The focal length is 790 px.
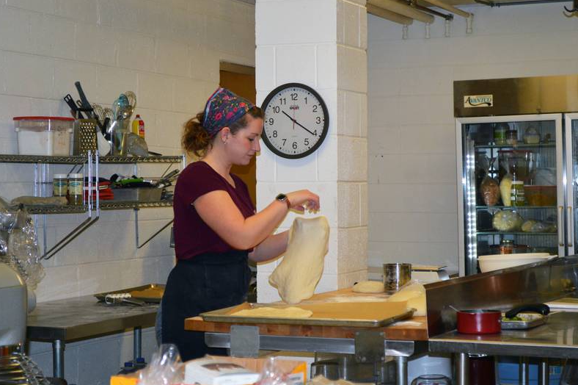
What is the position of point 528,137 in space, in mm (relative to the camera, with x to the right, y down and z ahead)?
(1614, -368, 5291)

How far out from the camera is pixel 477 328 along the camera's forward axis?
2330 mm

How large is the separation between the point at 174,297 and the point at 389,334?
2.71ft

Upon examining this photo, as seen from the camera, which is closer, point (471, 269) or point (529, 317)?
point (529, 317)

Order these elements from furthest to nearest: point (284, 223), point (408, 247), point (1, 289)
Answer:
point (408, 247)
point (284, 223)
point (1, 289)

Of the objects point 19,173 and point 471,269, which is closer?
point 19,173

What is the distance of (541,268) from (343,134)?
1.03 meters

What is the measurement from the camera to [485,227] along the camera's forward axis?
550 cm

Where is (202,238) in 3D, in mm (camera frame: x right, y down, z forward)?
(-290, 154, 2647)

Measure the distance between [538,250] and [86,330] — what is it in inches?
125

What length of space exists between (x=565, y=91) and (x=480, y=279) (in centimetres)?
270

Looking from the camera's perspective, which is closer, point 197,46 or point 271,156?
point 271,156

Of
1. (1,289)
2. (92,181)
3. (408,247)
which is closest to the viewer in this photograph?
(1,289)

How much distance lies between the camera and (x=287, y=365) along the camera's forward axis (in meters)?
1.27

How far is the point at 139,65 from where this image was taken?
488 centimetres

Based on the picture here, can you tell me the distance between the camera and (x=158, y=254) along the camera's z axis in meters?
5.07

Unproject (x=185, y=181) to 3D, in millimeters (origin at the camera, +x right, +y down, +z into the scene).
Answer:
(-344, -38, 2625)

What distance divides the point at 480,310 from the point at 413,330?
0.30m

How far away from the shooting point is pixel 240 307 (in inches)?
101

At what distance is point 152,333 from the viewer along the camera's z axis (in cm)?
501

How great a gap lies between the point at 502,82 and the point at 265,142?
220 cm

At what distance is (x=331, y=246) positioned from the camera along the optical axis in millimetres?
3510

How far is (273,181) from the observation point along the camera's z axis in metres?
3.60
